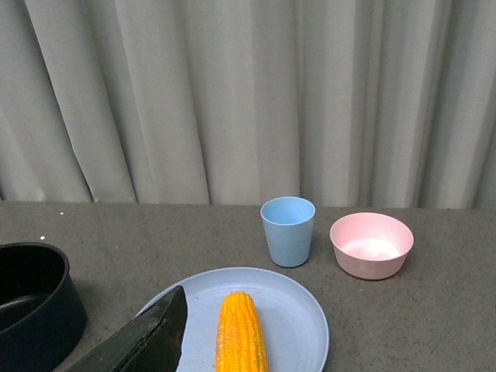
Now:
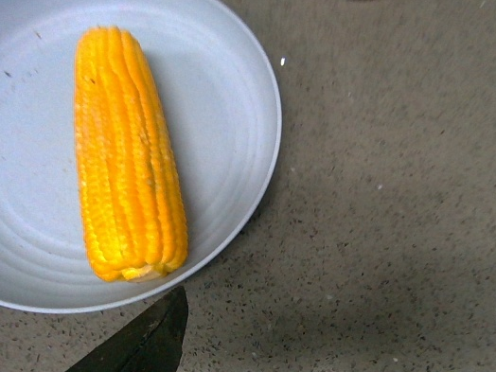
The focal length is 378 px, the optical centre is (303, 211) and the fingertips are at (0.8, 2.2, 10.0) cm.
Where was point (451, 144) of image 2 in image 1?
[438, 359]
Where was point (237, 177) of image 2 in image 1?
out of view
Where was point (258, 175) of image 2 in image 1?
[314, 371]
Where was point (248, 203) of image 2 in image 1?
out of view
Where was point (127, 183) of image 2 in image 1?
[246, 361]
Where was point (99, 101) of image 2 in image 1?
[235, 322]
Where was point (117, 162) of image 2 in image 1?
[241, 351]
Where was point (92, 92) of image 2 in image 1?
[231, 319]
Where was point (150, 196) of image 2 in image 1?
[257, 369]
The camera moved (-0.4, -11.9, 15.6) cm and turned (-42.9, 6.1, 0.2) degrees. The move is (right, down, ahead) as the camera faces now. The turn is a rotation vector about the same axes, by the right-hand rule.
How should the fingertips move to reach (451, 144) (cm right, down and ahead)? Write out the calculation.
Match in image 1: (438, 359)
Lens distortion: small
Corrected for the turn = (438, 359) rotated by (42.9, -6.1, -0.2) degrees = (393, 61)
Parallax in y = 61 - 144 = -83 px
Pixels from centre = 61 - 211 = -150 px
Depth = (focal length × move down - pixels from centre × move ahead) / parallax = (378 × (-11.9) - (-150) × 15.6) / (-83) = (-4498.2 - (-2340)) / (-83) = -2158.2 / (-83) = 26.0 cm
Right of the camera = (x - centre x) × depth / focal length = (451 - 303) × 26.0 / 378 = 10.2 cm
Down from the camera = (y - centre y) × depth / focal length = (144 - 211) × 26.0 / 378 = -4.6 cm
From the fingertips = (right, down, depth) - fingertips = (10.2, -4.6, 26.0) - (0.8, 2.2, 10.0) = (9.4, -6.8, 16.0) cm
Is that point where the fingertips would close? no
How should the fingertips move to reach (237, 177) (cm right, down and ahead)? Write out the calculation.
Match in image 1: out of view, so can't triangulate
Depth ≈ 23.9 cm
Right of the camera = (x - centre x) × depth / focal length = (237 - 303) × 23.9 / 378 = -4.2 cm
Down from the camera = (y - centre y) × depth / focal length = (177 - 211) × 23.9 / 378 = -2.1 cm
From the fingertips = (right, down, depth) - fingertips = (-4.2, -2.1, 23.9) - (0.8, 2.2, 10.0) = (-5.0, -4.3, 13.9) cm
Is that point where the fingertips would close? no
